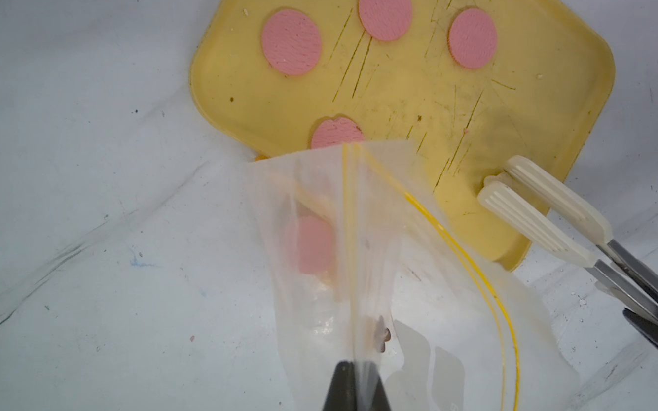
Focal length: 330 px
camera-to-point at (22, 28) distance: 21.1 cm
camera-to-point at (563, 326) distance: 33.0 cm
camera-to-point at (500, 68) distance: 26.6 cm
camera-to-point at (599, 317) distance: 33.6 cm
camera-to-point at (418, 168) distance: 26.7 cm
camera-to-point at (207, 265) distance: 25.8 cm
